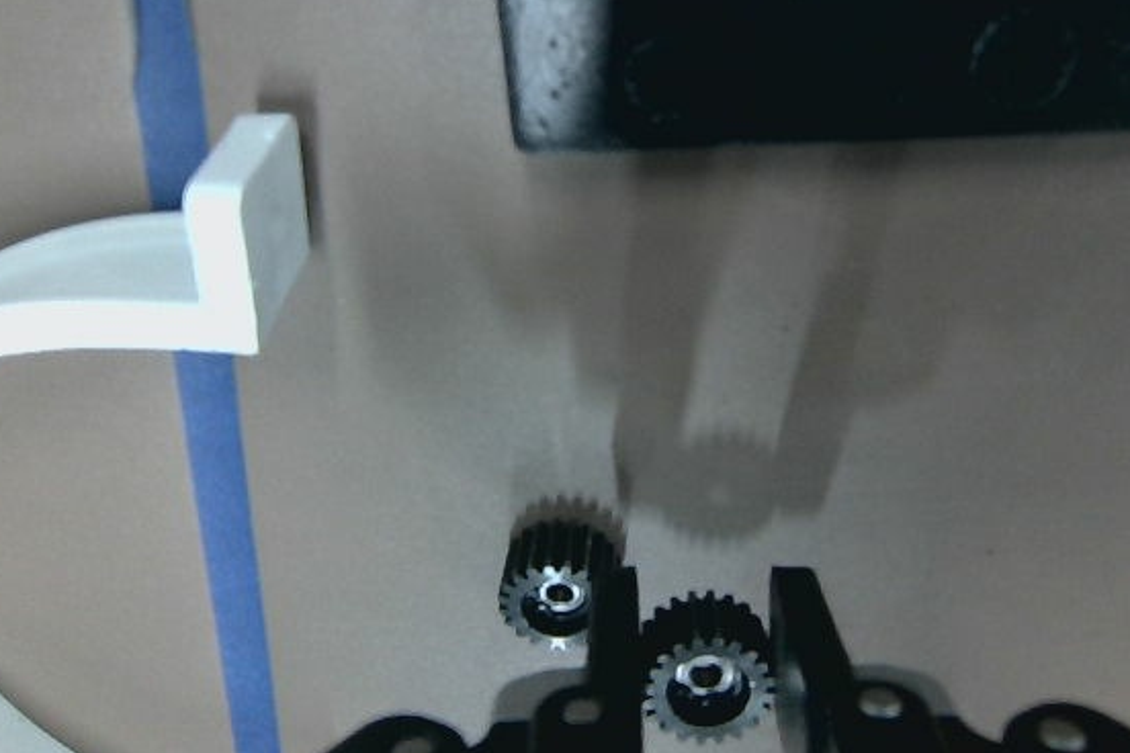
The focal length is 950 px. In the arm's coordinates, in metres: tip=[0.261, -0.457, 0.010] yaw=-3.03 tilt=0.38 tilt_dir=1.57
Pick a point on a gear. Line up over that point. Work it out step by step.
Gear: at (701, 688)
Spot straight below the gripper: (703, 625)
Offset right in the image ≈ -0.001 m
Offset up in the image ≈ 0.001 m
Image right, in the arm's axes = (cos(yaw), sin(yaw)) = (cos(-3.03), sin(-3.03)) = (-0.994, -0.111)
Image up, in the arm's axes = (-sin(yaw), cos(yaw)) = (0.111, -0.994)
Move = offset right * image right + offset up * image up = -0.001 * (-0.994, -0.111) + 0.001 * (0.111, -0.994) = (0.001, -0.001) m
Target = tip + move = (0.261, -0.457) + (0.001, -0.001) = (0.262, -0.458) m
Length of the move = sqrt(0.001^2 + (-0.001)^2) = 0.001 m
Already lined up (within 0.02 m)? 0.001 < 0.02, so yes
